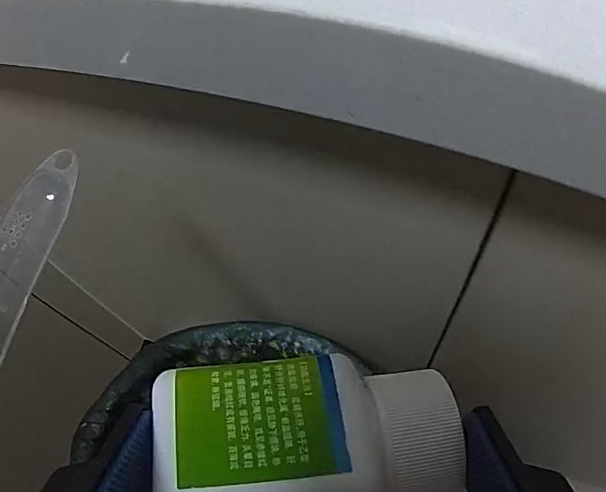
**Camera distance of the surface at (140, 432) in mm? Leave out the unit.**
104

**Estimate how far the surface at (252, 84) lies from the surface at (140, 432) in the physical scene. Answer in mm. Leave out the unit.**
96

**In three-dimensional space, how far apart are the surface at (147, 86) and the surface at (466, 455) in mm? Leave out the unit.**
175

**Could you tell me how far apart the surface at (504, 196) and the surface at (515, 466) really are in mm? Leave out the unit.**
118

